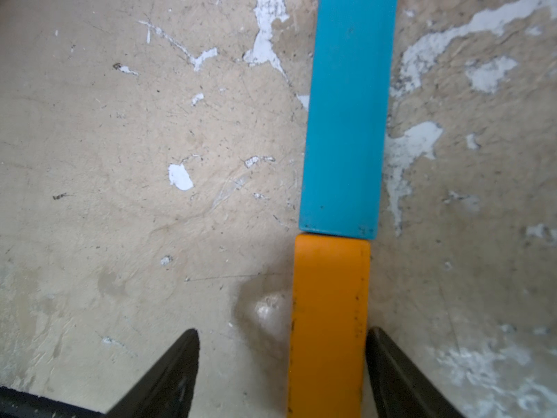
Checking: how far is the surface at (476,60) from my camera right now?
a: 182 millimeters
b: 370 millimeters
c: 89 millimeters
c
Checking: how far is the surface at (463,126) from my camera right now?
a: 127 millimeters
b: 90 millimeters
b
Checking: how far is the surface at (200,208) from my camera right now?
a: 63 millimeters
b: 123 millimeters
c: 32 millimeters
b
Checking: how far is the surface at (323,74) from my camera right now?
a: 174 millimeters
b: 629 millimeters
c: 330 millimeters
d: 91 millimeters
d
Checking: how far is the surface at (328,170) from my camera right now?
a: 879 millimeters
b: 411 millimeters
c: 192 millimeters
d: 90 millimeters
d
Checking: how far is the surface at (13,272) from my camera right now?
a: 84 millimeters
b: 642 millimeters
c: 166 millimeters
d: 326 millimeters
c
